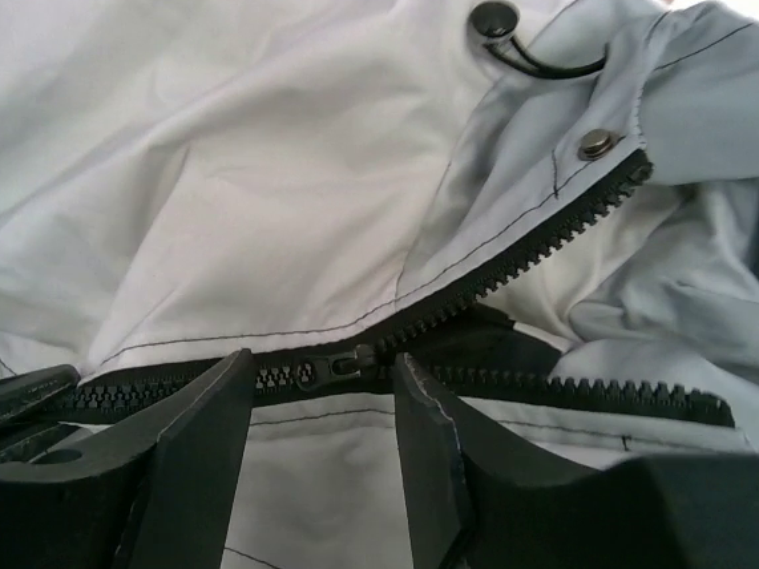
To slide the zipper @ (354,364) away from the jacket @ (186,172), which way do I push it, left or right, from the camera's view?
Right.
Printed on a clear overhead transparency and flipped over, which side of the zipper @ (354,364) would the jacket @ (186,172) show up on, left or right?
Right.
